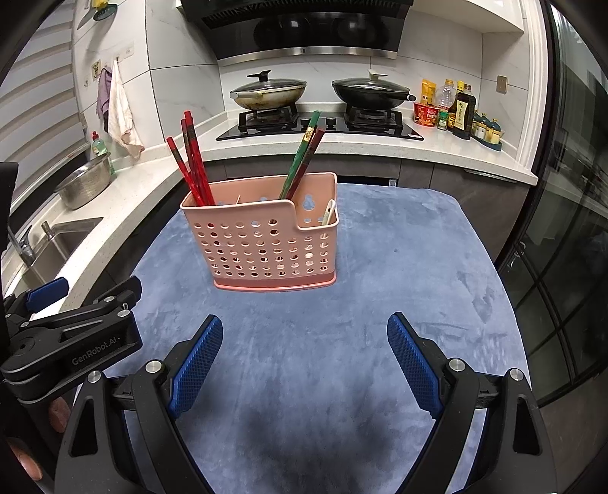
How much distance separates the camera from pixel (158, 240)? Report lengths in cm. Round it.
Approx. 44 centimeters.
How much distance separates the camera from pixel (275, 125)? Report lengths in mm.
Approx. 831 millimeters.
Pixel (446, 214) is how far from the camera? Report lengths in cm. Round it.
Approx. 46 centimeters.
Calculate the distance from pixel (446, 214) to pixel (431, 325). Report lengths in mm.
Approx. 295 millimeters.
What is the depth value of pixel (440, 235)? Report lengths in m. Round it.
Approx. 0.41 meters.
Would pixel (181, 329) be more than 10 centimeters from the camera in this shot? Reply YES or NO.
YES.
